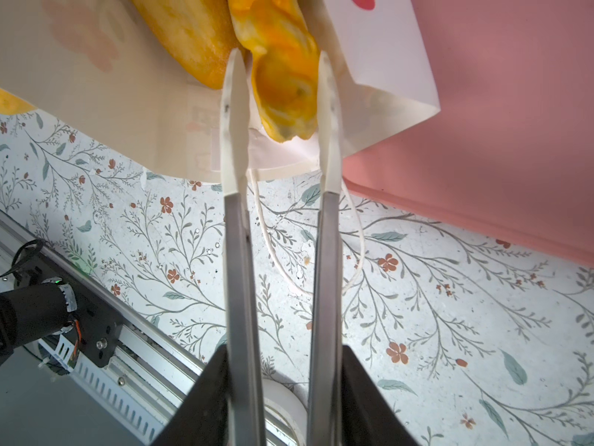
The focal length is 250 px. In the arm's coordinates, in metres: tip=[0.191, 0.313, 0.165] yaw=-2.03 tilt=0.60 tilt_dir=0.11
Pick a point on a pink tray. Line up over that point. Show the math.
Pink tray: at (524, 166)
Where the gripper would land: (282, 359)
Gap right in the picture ≈ 0.140 m
Gap up in the picture ≈ 0.087 m
Picture right, in the arm's axes = (cos(yaw), sin(yaw)) = (cos(-2.03), sin(-2.03)) = (-0.443, -0.896)
Picture up, in the arm's axes = (-sin(yaw), cos(yaw)) = (0.896, -0.443)
Move = gap right · picture right + gap up · picture up = 0.140 · (-0.443, -0.896) + 0.087 · (0.896, -0.443) = (0.016, -0.164) m
Target = tip + move = (0.191, 0.313) + (0.016, -0.164) = (0.207, 0.149) m
Length of the move = √(0.016² + (-0.164)²) = 0.165 m
Lined up to begin with (within 0.02 m)? 0.165 ≥ 0.02, so no
